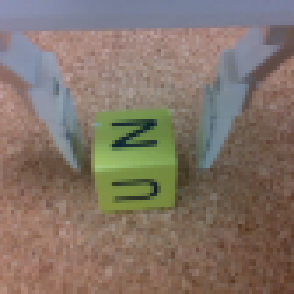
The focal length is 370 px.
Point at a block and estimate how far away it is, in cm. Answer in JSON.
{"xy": [134, 159], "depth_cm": 15.3}
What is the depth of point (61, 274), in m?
0.156
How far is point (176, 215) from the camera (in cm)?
17.3
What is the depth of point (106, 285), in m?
0.153
